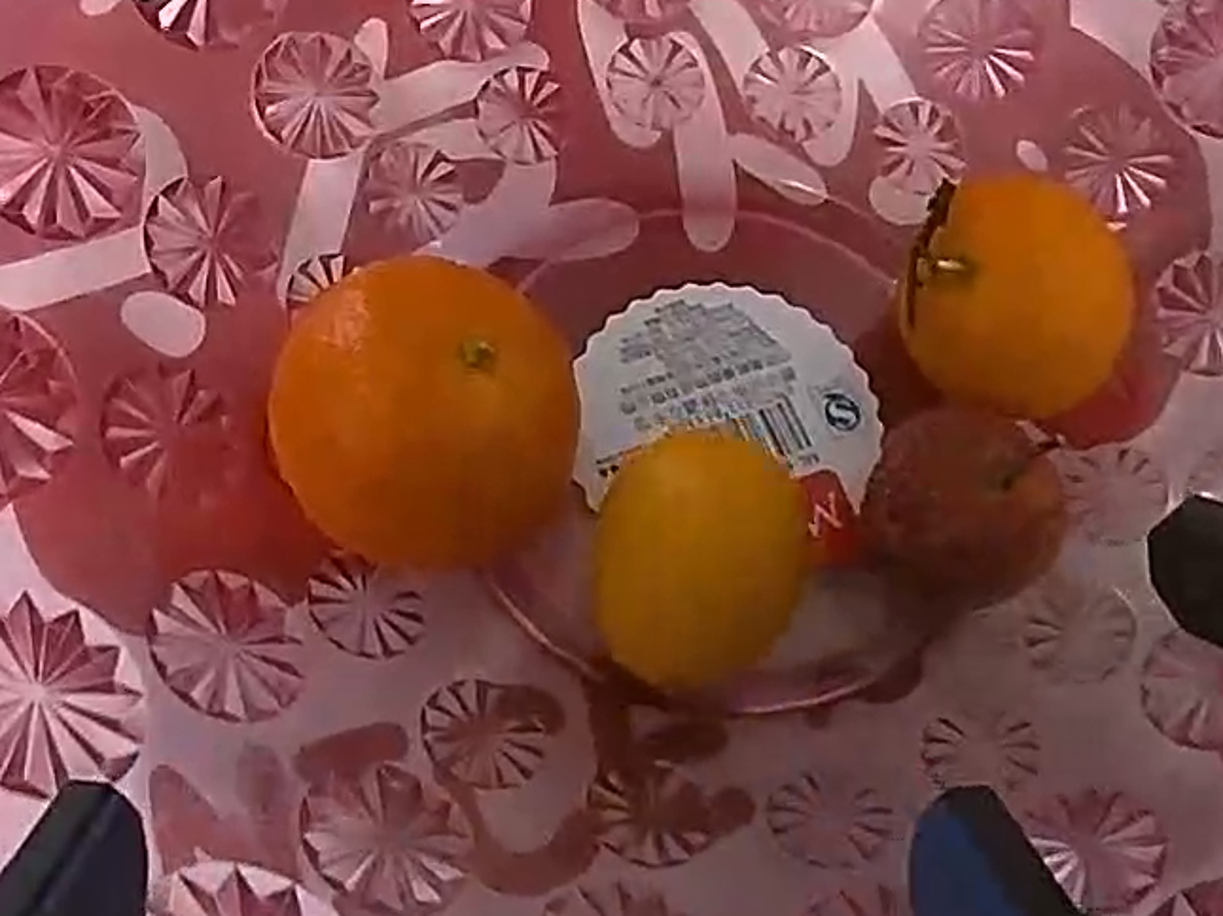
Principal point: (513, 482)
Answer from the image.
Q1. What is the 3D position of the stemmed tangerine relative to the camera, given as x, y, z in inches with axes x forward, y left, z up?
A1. (6.5, -3.1, 1.2)

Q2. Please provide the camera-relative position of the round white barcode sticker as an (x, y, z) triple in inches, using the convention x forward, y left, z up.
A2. (7.6, -1.4, 0.8)

